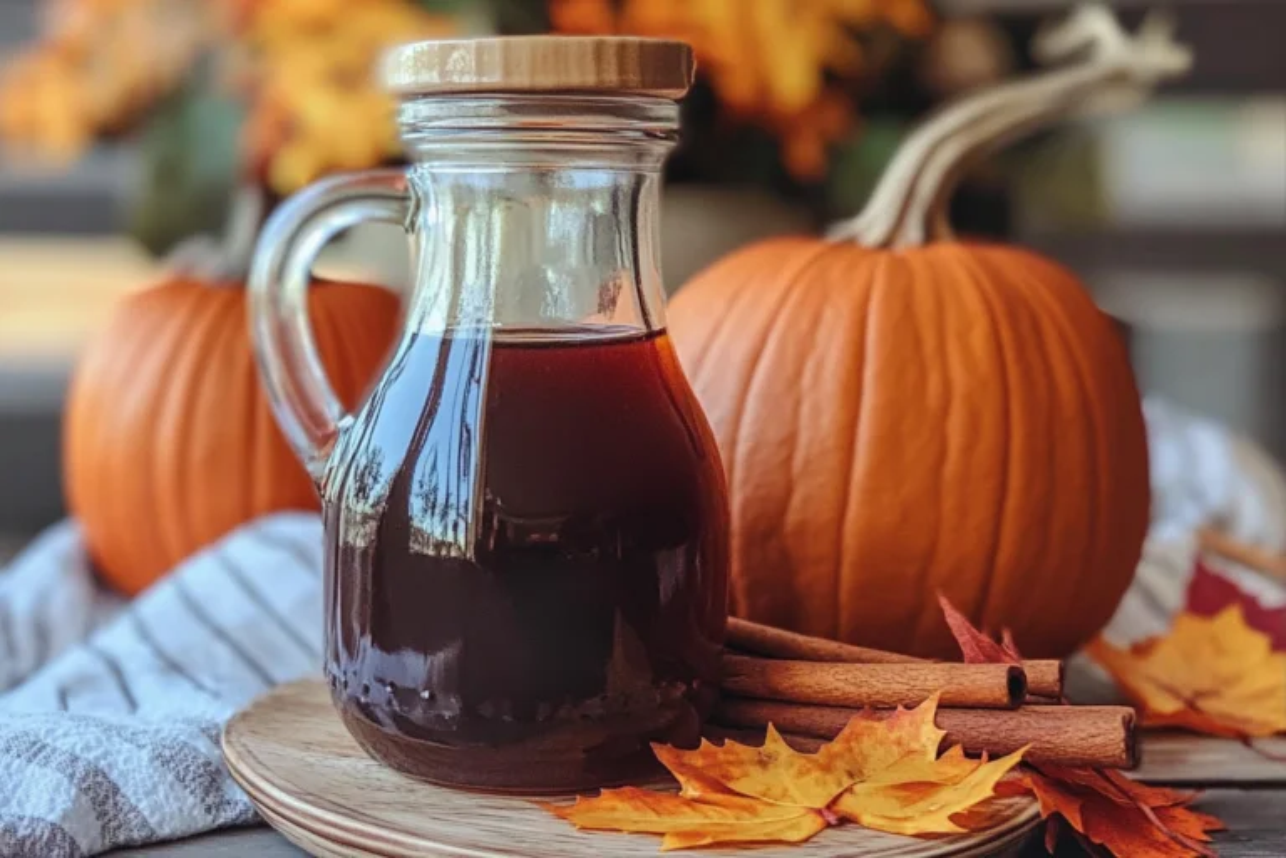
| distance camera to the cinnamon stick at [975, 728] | 56.1 centimetres. |
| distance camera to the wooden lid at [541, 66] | 52.8 centimetres. |
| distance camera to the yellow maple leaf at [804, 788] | 54.5 centimetres. |
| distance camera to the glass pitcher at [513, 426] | 54.3 centimetres. |
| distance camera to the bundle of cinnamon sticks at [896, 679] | 57.5 centimetres. |
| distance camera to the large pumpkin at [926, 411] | 64.4 centimetres. |
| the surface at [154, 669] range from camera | 69.5 centimetres. |
